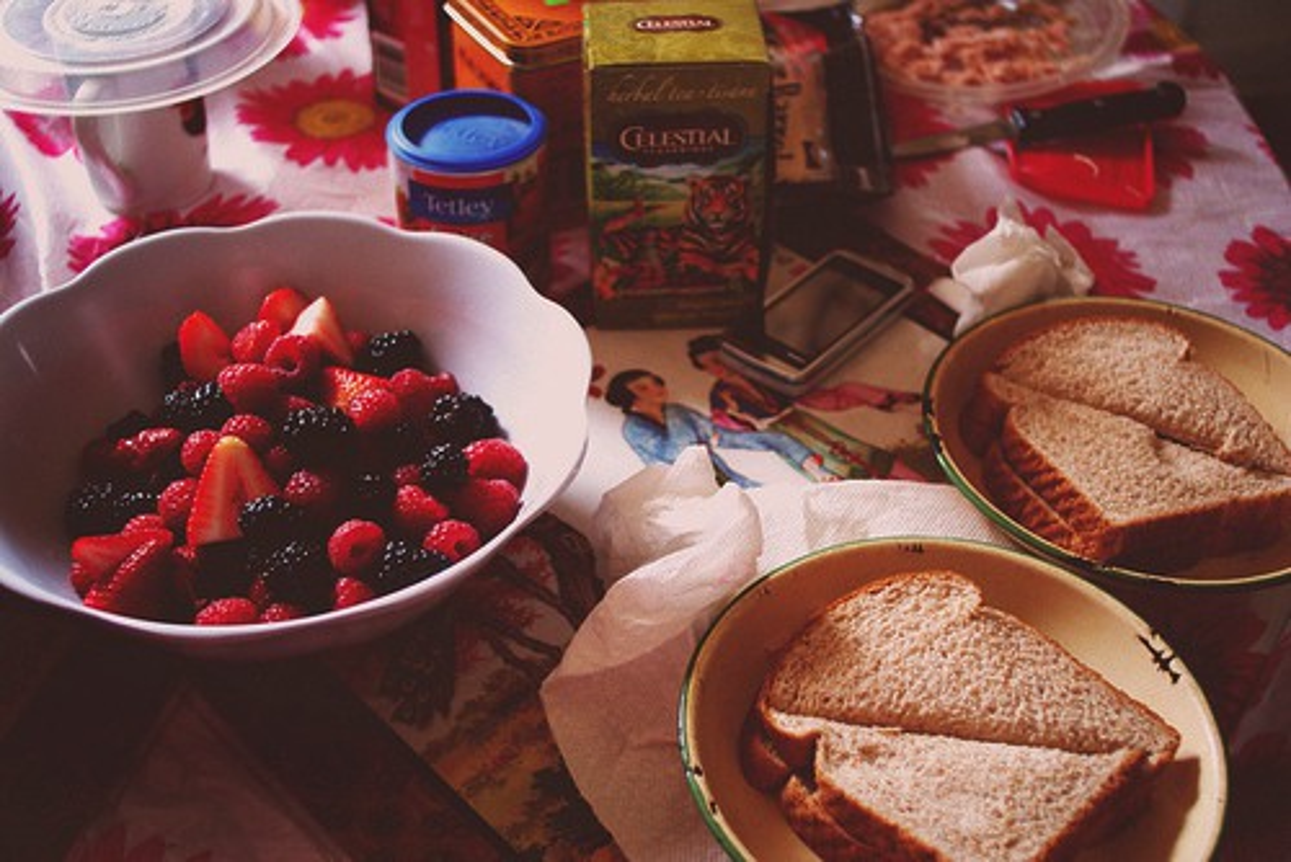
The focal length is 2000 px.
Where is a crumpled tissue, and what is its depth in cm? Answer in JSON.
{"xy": [1013, 269], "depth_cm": 104.3}
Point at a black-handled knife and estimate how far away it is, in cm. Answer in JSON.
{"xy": [1057, 120], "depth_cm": 119.3}
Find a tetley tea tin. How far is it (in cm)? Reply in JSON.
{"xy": [473, 171], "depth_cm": 101.0}
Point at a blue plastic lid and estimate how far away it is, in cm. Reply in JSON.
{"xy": [466, 130], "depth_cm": 103.7}
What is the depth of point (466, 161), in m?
1.01
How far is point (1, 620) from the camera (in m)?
0.85
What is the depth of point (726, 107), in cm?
100.6
